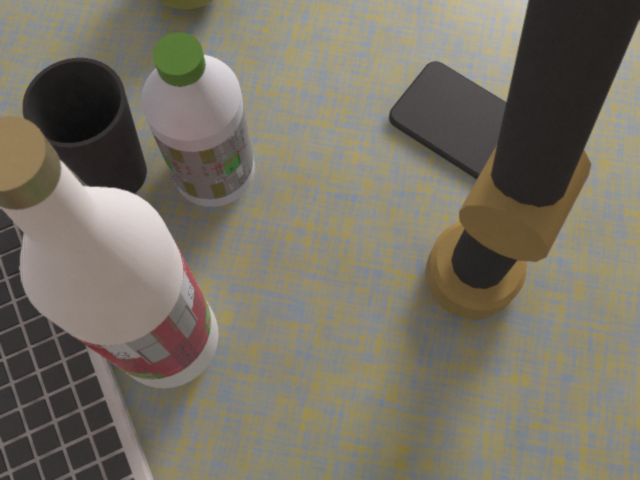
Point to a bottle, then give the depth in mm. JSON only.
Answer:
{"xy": [198, 122], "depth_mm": 471}

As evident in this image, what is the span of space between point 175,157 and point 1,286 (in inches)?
6.56

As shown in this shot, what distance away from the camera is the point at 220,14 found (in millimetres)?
645

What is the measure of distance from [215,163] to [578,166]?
0.243 metres

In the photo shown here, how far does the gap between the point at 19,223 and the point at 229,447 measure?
0.280m

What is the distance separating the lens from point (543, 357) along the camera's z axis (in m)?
0.541

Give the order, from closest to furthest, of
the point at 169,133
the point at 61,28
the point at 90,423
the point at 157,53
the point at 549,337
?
the point at 157,53
the point at 169,133
the point at 90,423
the point at 549,337
the point at 61,28

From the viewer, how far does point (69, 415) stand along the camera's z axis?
1.684ft

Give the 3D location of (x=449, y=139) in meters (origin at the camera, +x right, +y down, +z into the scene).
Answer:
(0.104, -0.081, 0.593)

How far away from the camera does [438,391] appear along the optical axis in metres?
0.533

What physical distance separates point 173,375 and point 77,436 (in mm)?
80

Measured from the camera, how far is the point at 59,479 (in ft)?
1.636

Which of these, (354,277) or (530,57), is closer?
(530,57)

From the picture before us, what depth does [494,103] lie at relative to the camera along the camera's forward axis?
23.81 inches

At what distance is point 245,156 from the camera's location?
0.544 meters

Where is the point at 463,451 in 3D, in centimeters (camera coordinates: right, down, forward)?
(10.1, 14.9, 51.8)

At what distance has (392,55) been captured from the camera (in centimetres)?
63.0

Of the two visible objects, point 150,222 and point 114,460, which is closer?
point 150,222
